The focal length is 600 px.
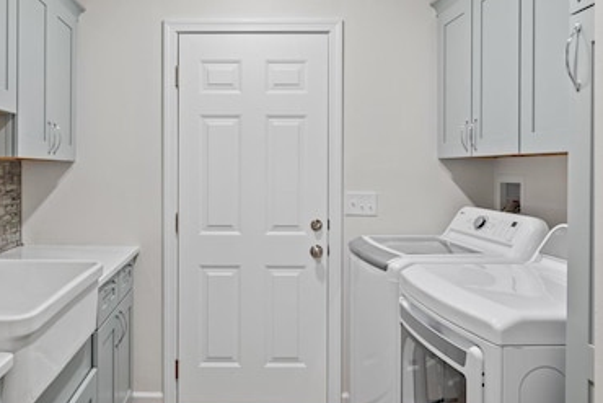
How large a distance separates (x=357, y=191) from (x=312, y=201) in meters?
0.25

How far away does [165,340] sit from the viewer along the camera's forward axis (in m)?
3.17

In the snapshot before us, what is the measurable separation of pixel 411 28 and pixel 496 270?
4.76 feet

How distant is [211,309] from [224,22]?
4.99 ft

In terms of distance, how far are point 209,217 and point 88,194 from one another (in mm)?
654

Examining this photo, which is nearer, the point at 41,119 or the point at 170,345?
the point at 41,119

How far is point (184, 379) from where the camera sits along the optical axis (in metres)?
3.21

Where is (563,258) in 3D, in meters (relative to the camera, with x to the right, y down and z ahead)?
(0.99, 0.21, 2.49)

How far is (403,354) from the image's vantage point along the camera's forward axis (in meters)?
2.28

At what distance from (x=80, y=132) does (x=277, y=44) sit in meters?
1.15

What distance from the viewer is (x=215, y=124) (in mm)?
3152

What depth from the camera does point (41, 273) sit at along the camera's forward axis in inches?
82.1

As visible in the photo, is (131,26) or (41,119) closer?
(41,119)

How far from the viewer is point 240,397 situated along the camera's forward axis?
3.25 metres

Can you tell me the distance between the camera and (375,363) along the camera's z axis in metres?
2.59

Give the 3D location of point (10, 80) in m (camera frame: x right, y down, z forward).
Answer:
(-1.07, -0.44, 2.09)

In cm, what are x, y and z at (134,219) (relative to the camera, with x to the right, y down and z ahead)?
(-89, 10, 313)

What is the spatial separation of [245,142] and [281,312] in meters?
0.92

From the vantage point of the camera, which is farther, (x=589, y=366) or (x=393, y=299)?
(x=393, y=299)

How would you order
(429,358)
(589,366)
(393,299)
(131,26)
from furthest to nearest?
(131,26)
(393,299)
(429,358)
(589,366)

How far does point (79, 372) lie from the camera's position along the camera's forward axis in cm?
200

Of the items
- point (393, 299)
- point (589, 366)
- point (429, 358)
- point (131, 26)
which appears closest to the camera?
point (589, 366)

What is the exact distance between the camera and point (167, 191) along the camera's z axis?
3125 mm
